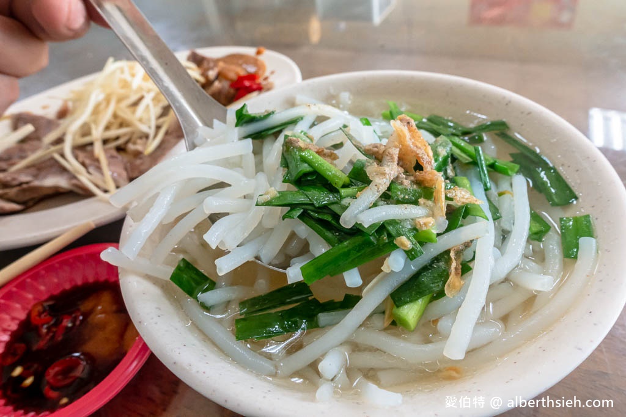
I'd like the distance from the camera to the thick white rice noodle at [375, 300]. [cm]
around 13.8 centimeters
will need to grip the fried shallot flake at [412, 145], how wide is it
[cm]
around 0.7 centimeters
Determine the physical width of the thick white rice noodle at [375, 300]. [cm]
around 0.4 centimeters
